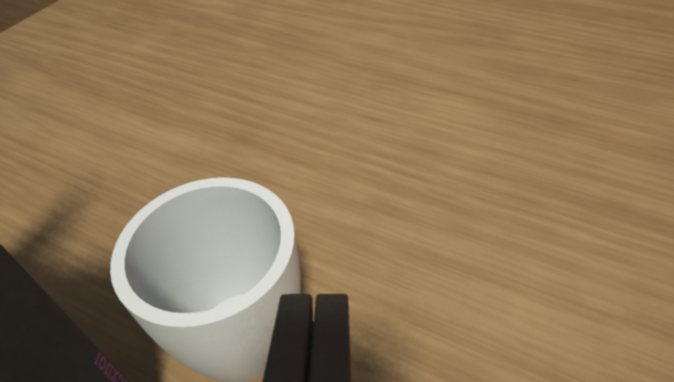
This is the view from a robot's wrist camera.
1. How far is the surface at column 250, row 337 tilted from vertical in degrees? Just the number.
3
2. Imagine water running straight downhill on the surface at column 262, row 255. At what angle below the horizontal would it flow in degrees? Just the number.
81
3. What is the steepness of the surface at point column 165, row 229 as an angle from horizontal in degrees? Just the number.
88
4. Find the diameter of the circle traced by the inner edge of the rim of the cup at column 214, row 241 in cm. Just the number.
5.6
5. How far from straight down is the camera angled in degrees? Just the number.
43
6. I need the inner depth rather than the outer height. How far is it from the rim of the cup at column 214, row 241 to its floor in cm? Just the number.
6.7
